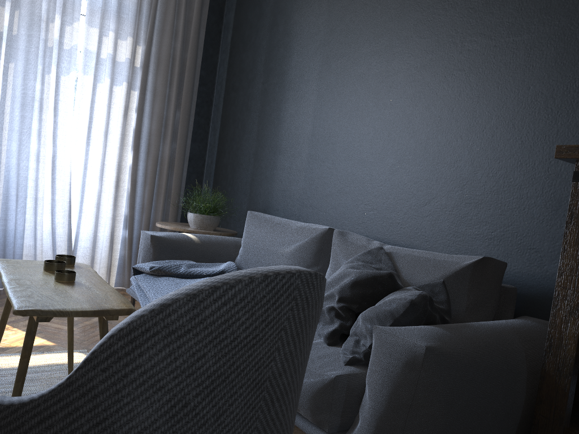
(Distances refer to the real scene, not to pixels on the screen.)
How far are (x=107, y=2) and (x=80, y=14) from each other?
21 cm

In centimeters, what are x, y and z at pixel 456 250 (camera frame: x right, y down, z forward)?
(75, 12, 227)

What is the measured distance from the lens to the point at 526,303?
1975 millimetres

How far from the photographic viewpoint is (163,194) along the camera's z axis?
4136 millimetres

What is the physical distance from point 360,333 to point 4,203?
295 centimetres

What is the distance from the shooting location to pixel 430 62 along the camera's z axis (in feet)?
8.14

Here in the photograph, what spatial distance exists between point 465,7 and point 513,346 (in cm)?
161

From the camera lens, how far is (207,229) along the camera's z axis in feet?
11.6

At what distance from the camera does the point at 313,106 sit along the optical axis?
326 cm

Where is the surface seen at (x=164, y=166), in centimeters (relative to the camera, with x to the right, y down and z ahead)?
(-103, -48, 413)

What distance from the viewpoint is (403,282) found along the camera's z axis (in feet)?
6.51

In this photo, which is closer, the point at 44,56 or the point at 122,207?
the point at 44,56

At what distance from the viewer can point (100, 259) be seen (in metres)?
3.96

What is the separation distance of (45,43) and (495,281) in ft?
11.0

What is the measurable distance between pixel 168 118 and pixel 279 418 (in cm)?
364

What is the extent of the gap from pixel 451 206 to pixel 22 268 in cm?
178

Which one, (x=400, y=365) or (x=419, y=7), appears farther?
(x=419, y=7)

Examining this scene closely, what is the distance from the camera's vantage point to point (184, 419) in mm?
686

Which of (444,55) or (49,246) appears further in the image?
(49,246)

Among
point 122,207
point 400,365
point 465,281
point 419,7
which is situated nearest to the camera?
point 400,365

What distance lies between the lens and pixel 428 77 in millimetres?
2482

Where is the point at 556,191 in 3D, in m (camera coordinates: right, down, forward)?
(1.02, -0.13, 1.91)

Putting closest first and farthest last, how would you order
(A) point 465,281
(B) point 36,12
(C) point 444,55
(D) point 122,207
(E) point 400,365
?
(E) point 400,365 < (A) point 465,281 < (C) point 444,55 < (B) point 36,12 < (D) point 122,207
